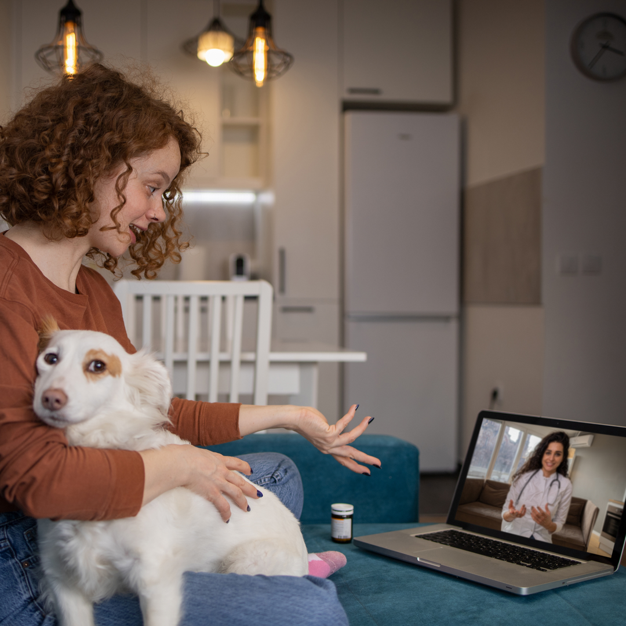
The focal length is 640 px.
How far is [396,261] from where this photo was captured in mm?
3625

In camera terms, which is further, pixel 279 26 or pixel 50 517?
pixel 279 26

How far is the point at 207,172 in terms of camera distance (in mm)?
3846

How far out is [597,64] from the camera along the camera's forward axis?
2.94 metres

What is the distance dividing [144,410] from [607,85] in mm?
2905

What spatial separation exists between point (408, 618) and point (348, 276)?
8.76ft

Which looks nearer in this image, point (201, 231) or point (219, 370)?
point (219, 370)

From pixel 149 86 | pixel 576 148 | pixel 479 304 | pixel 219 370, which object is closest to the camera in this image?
pixel 149 86

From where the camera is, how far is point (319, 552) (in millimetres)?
1325

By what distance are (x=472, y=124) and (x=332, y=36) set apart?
941 mm

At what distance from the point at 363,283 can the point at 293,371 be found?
1.44 meters

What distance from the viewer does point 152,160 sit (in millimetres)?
1042

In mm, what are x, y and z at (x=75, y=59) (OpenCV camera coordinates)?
(-933, -995, 2500)

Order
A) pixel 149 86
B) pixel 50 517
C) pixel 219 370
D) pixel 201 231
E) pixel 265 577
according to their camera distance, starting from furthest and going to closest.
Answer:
pixel 201 231, pixel 219 370, pixel 149 86, pixel 265 577, pixel 50 517

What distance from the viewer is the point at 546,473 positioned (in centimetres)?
132

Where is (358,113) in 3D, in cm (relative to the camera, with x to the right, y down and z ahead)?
(26, -113, 359)

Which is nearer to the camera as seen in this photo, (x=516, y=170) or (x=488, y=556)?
(x=488, y=556)

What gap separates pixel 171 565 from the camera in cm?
78

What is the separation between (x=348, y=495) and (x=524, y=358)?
70.1 inches

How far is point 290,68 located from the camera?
11.9 ft

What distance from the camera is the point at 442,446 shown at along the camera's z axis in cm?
367

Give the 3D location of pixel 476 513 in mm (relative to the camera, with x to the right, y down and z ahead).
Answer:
(366, 449, 1430)

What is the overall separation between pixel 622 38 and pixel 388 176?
1.31 metres
